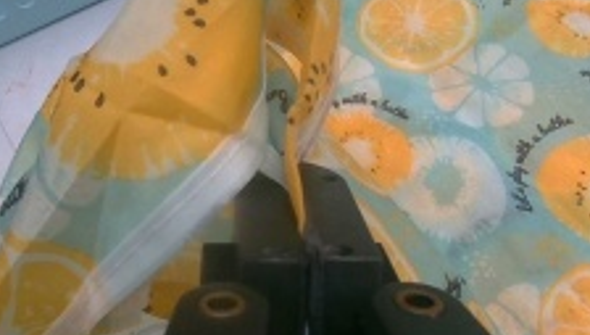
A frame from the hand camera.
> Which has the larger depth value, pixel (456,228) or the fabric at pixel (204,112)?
Pixel (456,228)
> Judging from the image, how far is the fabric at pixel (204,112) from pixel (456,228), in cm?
16 cm
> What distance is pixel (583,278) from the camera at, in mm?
212 mm
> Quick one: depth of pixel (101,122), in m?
0.09 m
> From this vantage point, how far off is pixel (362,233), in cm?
9 cm
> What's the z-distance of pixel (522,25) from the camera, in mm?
265 mm
